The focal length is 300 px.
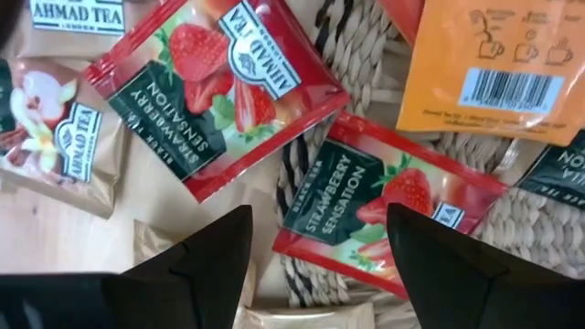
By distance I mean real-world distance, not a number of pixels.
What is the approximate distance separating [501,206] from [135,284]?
13.8 cm

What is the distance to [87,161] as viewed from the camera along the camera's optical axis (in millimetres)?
126

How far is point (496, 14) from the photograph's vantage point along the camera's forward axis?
0.089 m

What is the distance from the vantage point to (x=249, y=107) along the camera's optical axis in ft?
0.364

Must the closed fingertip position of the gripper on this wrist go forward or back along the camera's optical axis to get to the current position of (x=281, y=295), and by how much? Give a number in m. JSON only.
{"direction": "forward", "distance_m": 0.041}

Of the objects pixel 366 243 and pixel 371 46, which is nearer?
pixel 371 46

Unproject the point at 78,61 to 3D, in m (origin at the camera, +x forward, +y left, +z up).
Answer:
(0.110, 0.081, 0.040)

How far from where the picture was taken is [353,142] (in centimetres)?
11.3

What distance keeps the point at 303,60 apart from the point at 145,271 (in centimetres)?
8.0

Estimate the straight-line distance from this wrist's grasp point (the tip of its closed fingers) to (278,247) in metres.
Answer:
0.029

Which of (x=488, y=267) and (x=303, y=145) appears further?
(x=303, y=145)

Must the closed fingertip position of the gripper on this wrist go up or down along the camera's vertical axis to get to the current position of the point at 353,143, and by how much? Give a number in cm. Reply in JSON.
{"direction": "up", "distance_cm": 2.8}

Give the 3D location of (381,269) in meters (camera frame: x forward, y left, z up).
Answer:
(0.130, -0.039, -0.045)

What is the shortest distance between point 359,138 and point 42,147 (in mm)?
133

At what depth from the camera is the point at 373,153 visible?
115 millimetres

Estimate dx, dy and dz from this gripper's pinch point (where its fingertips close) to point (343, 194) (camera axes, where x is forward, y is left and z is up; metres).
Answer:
(0.009, -0.009, 0.008)

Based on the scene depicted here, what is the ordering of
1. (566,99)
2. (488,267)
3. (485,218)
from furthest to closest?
(485,218), (566,99), (488,267)

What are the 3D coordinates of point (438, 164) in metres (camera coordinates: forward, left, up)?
(0.116, -0.057, 0.001)

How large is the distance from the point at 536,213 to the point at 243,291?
0.447 feet

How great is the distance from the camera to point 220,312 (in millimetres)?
74

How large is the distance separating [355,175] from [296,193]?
0.081ft

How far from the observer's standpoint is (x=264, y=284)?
15.0 cm

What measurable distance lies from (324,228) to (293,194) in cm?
1.9

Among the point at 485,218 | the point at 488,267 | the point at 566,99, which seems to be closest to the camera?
the point at 488,267

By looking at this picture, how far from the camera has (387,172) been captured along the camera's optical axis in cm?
11.6

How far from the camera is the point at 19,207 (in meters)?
0.140

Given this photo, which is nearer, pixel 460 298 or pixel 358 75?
pixel 460 298
